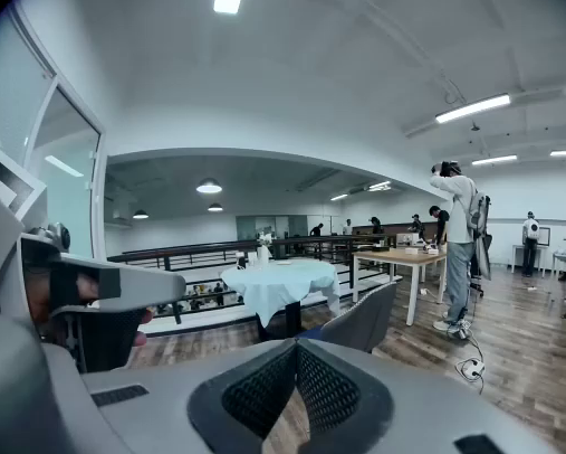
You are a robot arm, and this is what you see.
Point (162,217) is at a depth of 5.17 m.
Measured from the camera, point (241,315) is 1.91 m away.
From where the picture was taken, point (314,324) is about 1.68 m away.
